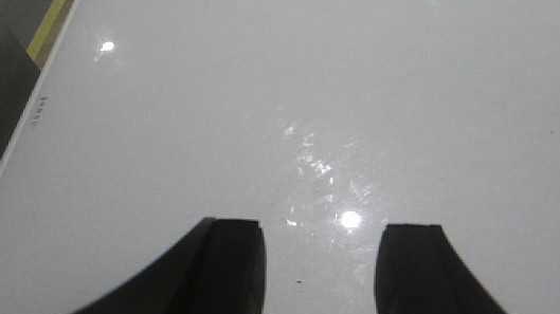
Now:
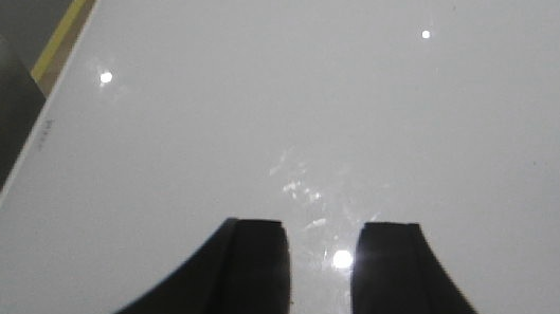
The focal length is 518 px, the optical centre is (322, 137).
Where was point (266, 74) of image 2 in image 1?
[266, 44]
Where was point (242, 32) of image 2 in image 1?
[241, 0]
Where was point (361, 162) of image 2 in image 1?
[368, 134]
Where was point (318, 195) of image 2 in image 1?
[324, 169]
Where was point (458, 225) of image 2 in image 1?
[471, 199]
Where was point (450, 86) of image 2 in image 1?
[460, 52]
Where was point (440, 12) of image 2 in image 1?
out of view
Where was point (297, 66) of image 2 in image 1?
[299, 34]
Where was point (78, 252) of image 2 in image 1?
[77, 232]
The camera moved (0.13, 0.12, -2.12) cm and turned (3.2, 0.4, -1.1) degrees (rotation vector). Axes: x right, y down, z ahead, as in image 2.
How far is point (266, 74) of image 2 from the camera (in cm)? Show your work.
In image 1: (266, 44)
Lens distortion: small
Corrected for the turn = (266, 44) rotated by (-3.2, -0.4, 1.1) degrees = (264, 72)
Shift in x = 264 − 266 = -2 px, too small to triangulate
Estimated depth ≈ 57.9 cm
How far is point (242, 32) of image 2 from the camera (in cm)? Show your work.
In image 1: (241, 0)
Lens distortion: small
Corrected for the turn = (241, 0) rotated by (-3.2, -0.4, 1.1) degrees = (241, 29)
Shift in y = 29 − 32 = -3 px, too small to triangulate
Estimated depth ≈ 64.1 cm
